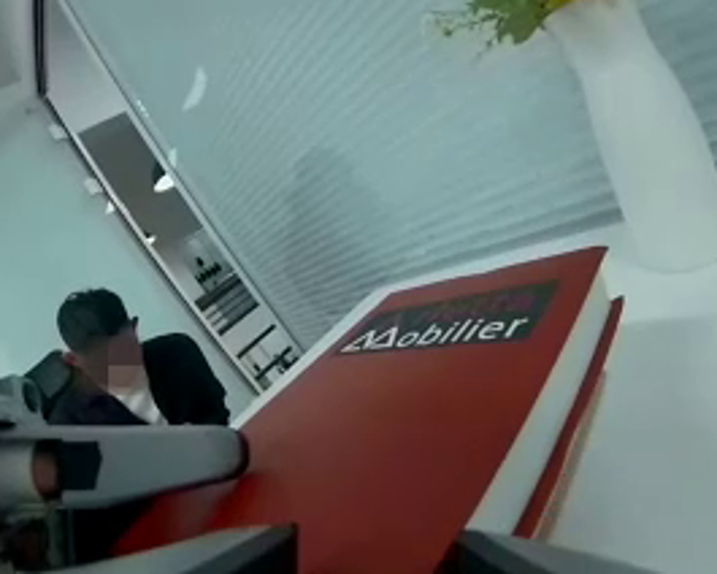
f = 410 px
(1) Is pixel (x=439, y=98) less than 80 centimeters away from where the picture was taken? (Y/N)
Solution: Y
(2) How much deeper does pixel (x=14, y=280) sit in the image than the book at (x=399, y=437), in cm? Roughly is fine.
Solution: 150 centimeters
(3) how much further back is pixel (x=312, y=128) compared to pixel (x=20, y=410)
Give it in cm. Roughly is fine.
Solution: 57 centimeters
(4) Quick one: pixel (x=666, y=315) or pixel (x=602, y=217), which is farther out from the camera?
Solution: Pixel (x=602, y=217)
(5) Estimate depth: pixel (x=650, y=120). Give it in cm. Roughly is fine.
Solution: 27 centimeters
(6) From the book at (x=399, y=437), how far is pixel (x=20, y=410), in cm? Roughly is fine.
Solution: 18 centimeters
(7) Let me check the distance from pixel (x=14, y=280) to pixel (x=666, y=315). Give it in cm. Roughly is fine.
Solution: 232 centimeters
(8) Quick check: how far is pixel (x=602, y=217) from pixel (x=439, y=98), in cm? Roughly is fine.
Solution: 27 centimeters
